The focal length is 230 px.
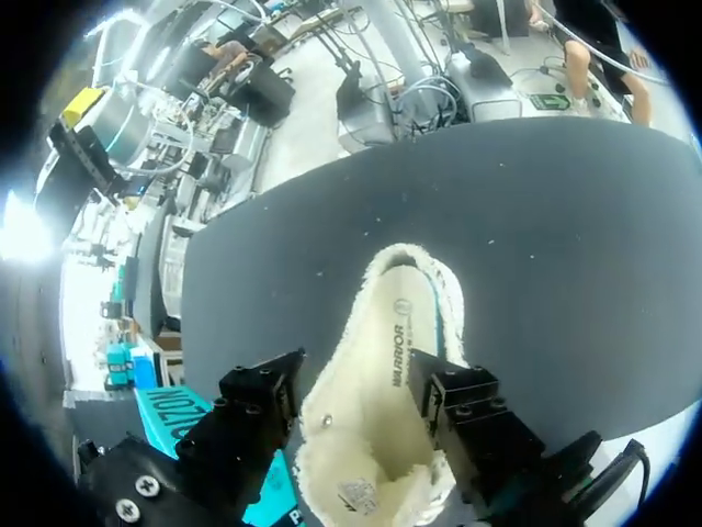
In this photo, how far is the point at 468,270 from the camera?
0.584ft

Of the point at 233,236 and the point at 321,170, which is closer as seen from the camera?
the point at 321,170

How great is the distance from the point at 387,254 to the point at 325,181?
15.9 cm

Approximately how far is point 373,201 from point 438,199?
6.8 cm

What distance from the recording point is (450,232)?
19.0cm

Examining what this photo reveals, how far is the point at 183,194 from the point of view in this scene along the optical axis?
2154mm

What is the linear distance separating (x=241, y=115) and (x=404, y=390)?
227.1cm

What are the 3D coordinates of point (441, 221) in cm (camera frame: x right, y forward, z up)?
(7.5, 19.5, 4.4)

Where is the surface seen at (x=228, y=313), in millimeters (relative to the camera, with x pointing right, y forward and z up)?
(-213, 336, -70)

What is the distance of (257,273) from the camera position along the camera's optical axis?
30.9cm

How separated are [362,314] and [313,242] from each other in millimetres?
139

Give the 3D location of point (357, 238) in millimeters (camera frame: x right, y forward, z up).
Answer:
(0, 236, 33)

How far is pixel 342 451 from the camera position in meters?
0.104

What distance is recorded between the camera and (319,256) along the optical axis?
10.08 inches

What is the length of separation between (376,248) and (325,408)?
15.1cm

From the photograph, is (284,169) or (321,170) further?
(284,169)

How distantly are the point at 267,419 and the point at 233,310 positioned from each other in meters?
0.317

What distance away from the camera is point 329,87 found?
1499 mm

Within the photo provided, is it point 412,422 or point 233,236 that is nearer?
point 412,422

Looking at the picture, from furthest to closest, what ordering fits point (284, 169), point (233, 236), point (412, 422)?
point (284, 169)
point (233, 236)
point (412, 422)

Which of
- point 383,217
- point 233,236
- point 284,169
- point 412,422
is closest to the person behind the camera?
point 412,422

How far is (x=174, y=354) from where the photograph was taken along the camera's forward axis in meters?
0.865

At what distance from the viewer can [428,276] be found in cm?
14.4
